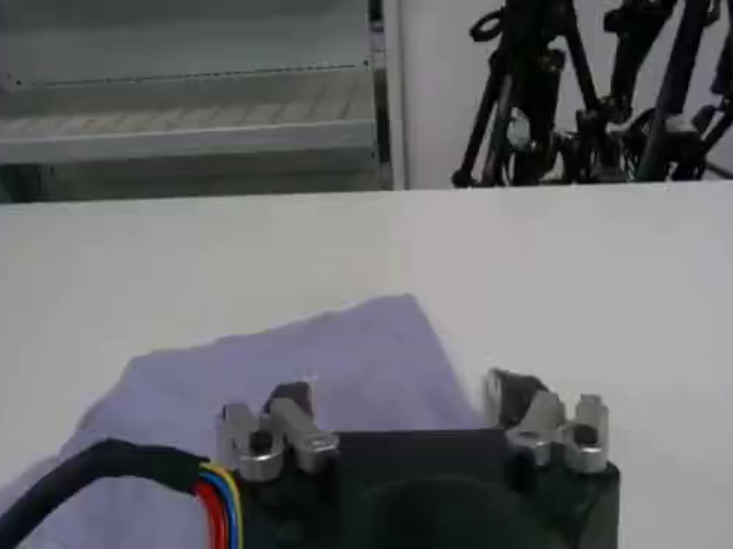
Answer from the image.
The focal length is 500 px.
Prompt: Let me know whether the point at (303,54) is farther from the camera than 2100 mm. (Y/N)
Response: N

Prompt: Check whether the point at (508,218) lies at a greater depth than the point at (691,331). (Y/N)
Response: Y

Prompt: For this image, determine the depth of the point at (218,397). Answer in a sentence.
Response: The point at (218,397) appears at a camera distance of 232 mm.

